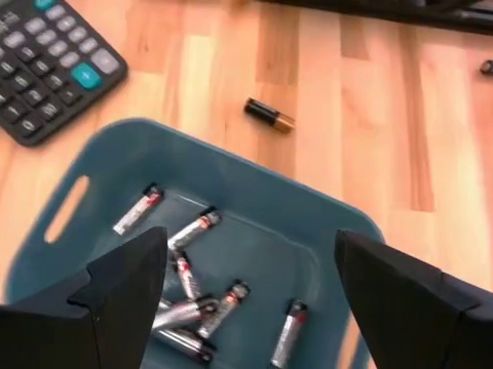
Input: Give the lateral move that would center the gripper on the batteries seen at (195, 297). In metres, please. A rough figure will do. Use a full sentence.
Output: The left-right offset of the batteries seen at (195, 297) with respect to the end effector is 0.03 m left.
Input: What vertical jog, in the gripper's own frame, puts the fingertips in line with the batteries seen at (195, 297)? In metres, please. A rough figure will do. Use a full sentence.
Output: The up/down offset of the batteries seen at (195, 297) from the tool axis, in the tool frame, is 0.11 m down.
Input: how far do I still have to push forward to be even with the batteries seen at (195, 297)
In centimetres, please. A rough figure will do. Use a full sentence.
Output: Along where the gripper points, the separation between its tips and the batteries seen at (195, 297) is 11 cm.
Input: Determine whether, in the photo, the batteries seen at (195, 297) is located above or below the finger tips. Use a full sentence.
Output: The batteries seen at (195, 297) appears below the finger tips in the photo.
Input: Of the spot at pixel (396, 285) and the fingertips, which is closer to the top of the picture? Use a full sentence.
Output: The fingertips are closer to the top edge than the spot at pixel (396, 285).
